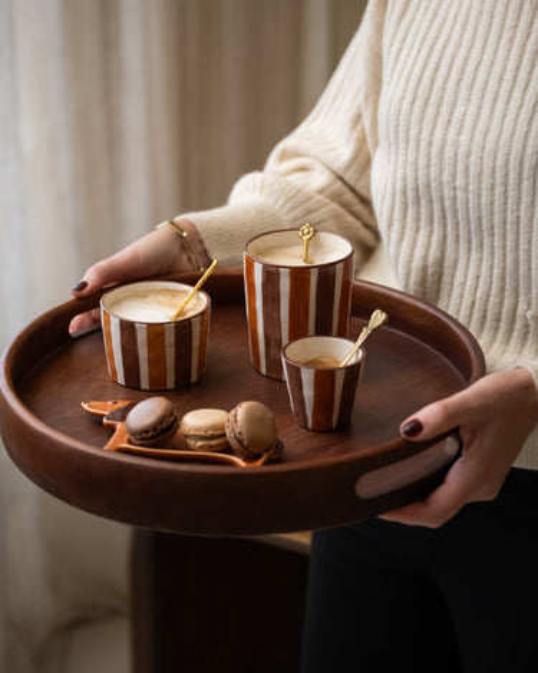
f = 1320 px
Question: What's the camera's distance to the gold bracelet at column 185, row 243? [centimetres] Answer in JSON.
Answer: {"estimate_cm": 110.8}

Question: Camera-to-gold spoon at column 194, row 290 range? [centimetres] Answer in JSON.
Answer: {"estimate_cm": 100.0}

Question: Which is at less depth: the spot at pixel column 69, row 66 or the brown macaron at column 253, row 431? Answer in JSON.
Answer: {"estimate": "brown macaron at column 253, row 431"}

